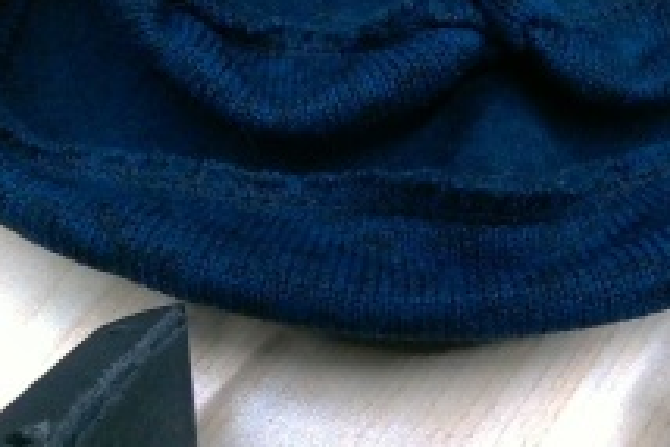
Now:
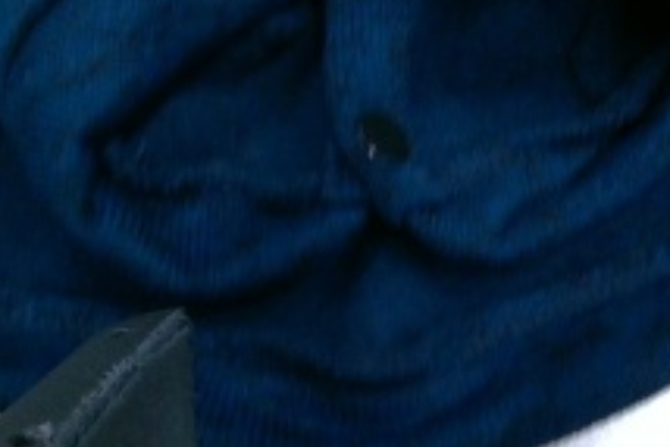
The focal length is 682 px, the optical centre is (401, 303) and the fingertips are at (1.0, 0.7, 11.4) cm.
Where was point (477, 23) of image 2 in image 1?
out of view
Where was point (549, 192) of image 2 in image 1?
out of view
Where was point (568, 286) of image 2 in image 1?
out of view
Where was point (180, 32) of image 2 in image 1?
out of view
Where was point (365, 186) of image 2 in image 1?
[480, 1]
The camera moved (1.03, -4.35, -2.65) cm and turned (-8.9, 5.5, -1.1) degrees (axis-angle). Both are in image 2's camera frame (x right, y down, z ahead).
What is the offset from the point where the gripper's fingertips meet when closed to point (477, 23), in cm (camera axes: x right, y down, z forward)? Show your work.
Same point in image 1: out of view, so can't triangulate
Depth ≈ 15.0 cm
Right of the camera = (x - centre x) * depth / focal length = (477 - 401) * 15.0 / 682 = 1.7 cm
Down from the camera = (y - centre y) * depth / focal length = (23 - 303) * 15.0 / 682 = -6.2 cm
Offset = (right, down, depth) - fingertips = (1.7, -6.2, 15.0) - (1.0, 0.7, 11.4) = (0.7, -6.9, 3.6) cm
If I closed now, would that point be between the fingertips? no
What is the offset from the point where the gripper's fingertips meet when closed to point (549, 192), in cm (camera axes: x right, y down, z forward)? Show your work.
Same point in image 1: out of view, so can't triangulate
Depth ≈ 14.5 cm
Right of the camera = (x - centre x) * depth / focal length = (549 - 401) * 14.5 / 682 = 3.1 cm
Down from the camera = (y - centre y) * depth / focal length = (192 - 303) * 14.5 / 682 = -2.4 cm
Offset = (right, down, depth) - fingertips = (3.1, -2.4, 14.5) - (1.0, 0.7, 11.4) = (2.1, -3.1, 3.1) cm
If I closed now, would that point be between the fingertips? no
